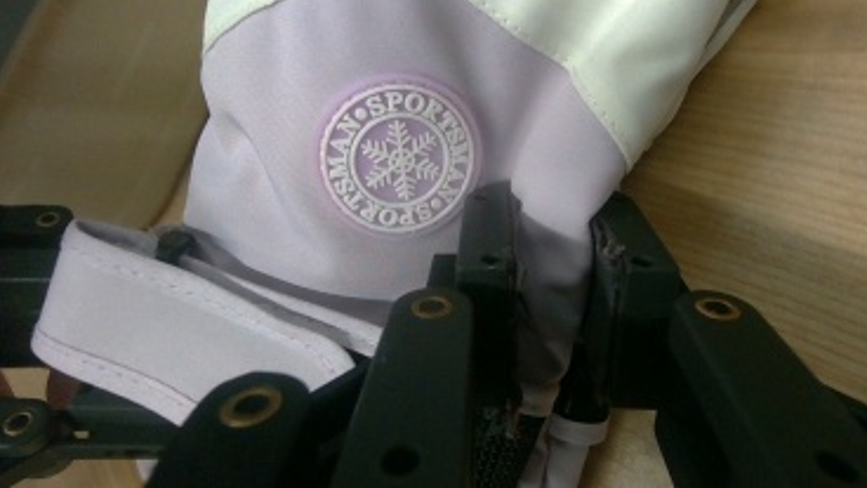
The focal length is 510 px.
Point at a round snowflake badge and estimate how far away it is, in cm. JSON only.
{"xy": [399, 144], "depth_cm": 9.0}
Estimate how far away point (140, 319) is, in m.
0.09
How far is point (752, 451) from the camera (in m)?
0.05
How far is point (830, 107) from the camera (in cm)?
11.4
